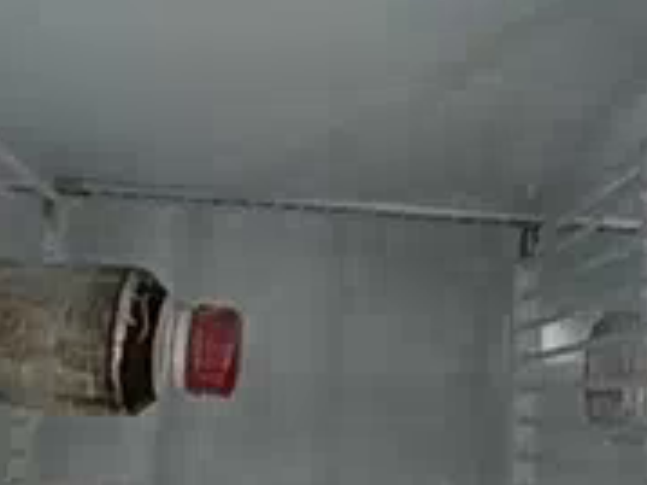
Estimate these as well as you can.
* **the red cap located at (215,352) depth from viewpoint (centimeters):** 31.6
* **the point at (450,52) vs the point at (345,142) closest:** point at (450,52)
* **the point at (540,403) camera range (centimeters):** 44.2
* **the point at (627,410) z distance from camera (centimeters):** 31.3
* **depth to the point at (496,77) (centimeters):** 28.7
